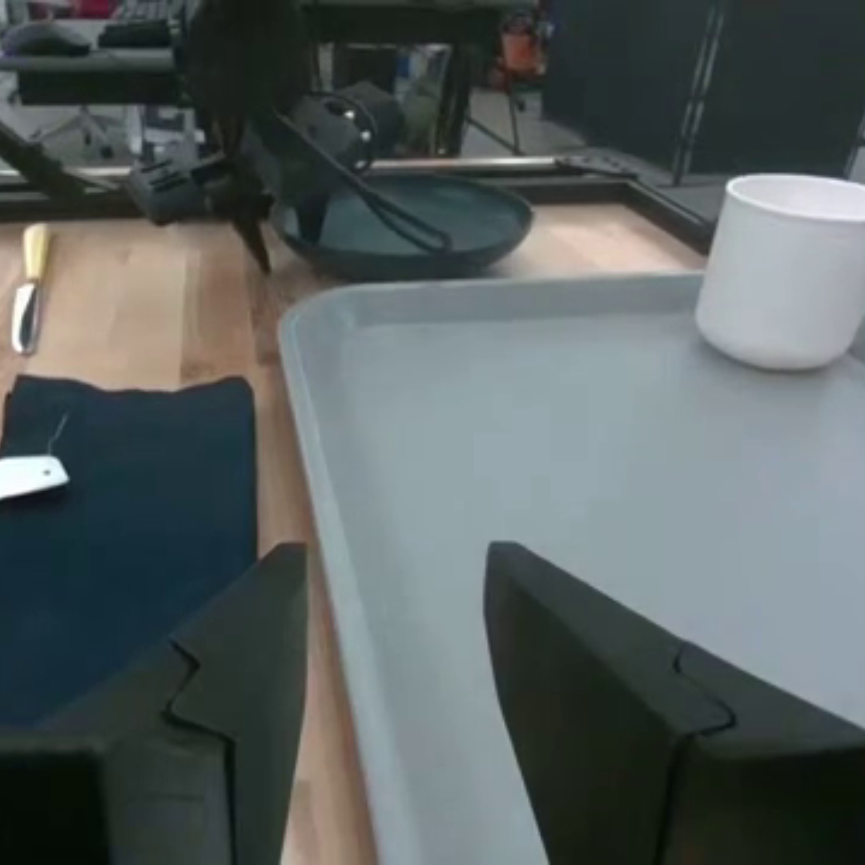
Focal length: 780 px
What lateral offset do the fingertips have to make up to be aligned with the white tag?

Left: 140 mm.

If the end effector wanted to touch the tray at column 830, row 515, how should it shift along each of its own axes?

Right: 207 mm, down: 93 mm, forward: 206 mm.

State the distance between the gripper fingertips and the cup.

383 mm.

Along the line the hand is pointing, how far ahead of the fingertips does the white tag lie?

206 mm.

